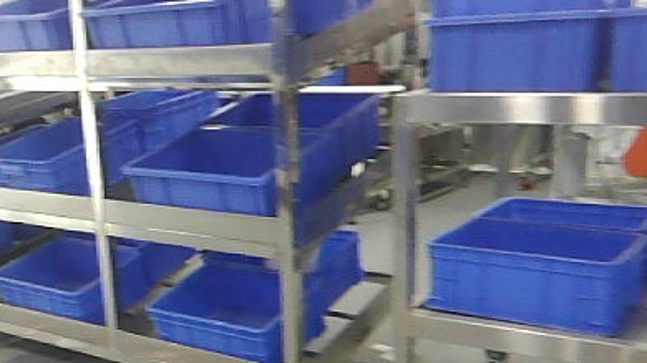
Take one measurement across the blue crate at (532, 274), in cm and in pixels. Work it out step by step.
Physical size ~ 45.1 cm
Opposite edges: (433, 264), (644, 286)
Size in the image = sqrt((644 - 433)**2 + (286 - 264)**2) = 212 px
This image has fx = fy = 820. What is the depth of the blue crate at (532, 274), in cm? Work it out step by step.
Distance = focal length * physical size / size in the image = 820 * 45.1 / 212 = 174.4 cm
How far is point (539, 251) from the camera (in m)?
2.05
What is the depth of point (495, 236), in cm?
207.7
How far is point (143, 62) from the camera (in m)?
2.02
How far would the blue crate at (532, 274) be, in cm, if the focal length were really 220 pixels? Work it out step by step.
Distance = focal length * physical size / size in the image = 220 * 45.1 / 212 = 46.8 cm
